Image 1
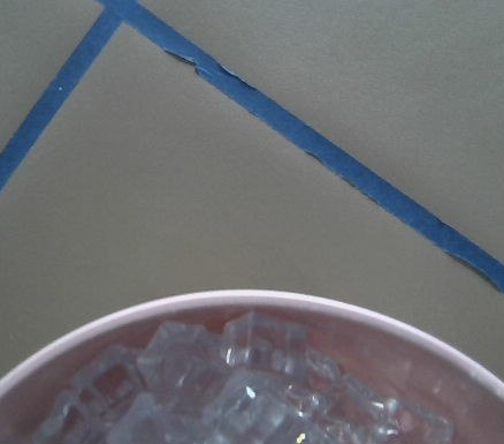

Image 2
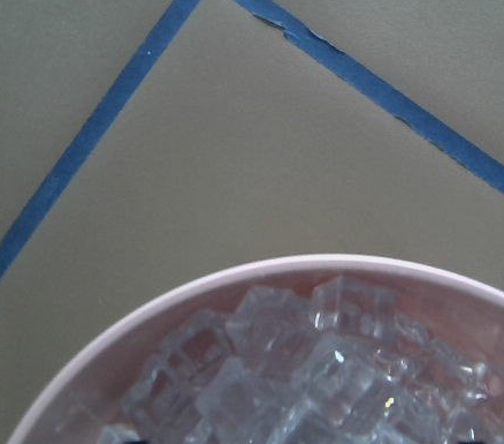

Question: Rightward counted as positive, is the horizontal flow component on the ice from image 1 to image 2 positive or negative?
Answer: positive

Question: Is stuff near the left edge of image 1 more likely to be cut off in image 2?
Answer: no

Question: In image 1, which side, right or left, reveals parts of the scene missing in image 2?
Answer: right

